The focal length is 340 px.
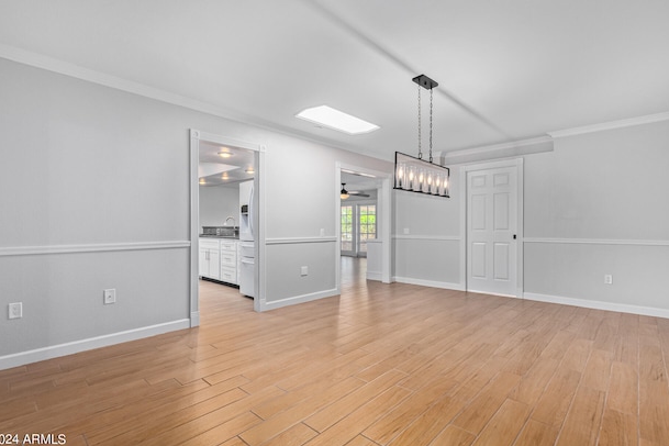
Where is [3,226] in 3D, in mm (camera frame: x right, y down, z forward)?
(-2592, 31, 2713)

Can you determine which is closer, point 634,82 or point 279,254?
point 634,82

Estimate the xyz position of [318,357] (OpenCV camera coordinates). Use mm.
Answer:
(-138, 1153, 2900)

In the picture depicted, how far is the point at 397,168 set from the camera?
342 cm

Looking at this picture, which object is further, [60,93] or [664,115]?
[664,115]

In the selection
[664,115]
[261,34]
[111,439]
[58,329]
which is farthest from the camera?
[664,115]

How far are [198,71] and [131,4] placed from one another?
36.3 inches

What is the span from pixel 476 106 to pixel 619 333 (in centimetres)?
287

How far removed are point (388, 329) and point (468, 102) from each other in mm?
2654

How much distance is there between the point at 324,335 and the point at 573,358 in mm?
2231

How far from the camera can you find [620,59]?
2.77m

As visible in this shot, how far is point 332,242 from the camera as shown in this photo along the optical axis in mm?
5398

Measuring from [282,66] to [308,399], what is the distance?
262 centimetres

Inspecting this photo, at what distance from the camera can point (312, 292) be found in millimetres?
5120

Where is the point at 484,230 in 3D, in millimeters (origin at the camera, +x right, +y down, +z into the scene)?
(2558, 122, 5710)

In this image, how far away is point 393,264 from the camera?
6.79 metres

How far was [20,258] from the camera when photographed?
109 inches

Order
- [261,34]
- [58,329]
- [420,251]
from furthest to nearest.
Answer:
[420,251] > [58,329] > [261,34]

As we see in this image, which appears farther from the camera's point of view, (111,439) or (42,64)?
(42,64)

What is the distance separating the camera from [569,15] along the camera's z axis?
2205 millimetres

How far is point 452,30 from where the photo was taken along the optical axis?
238cm

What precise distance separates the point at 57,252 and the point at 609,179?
6302 mm

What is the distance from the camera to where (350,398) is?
2202 millimetres
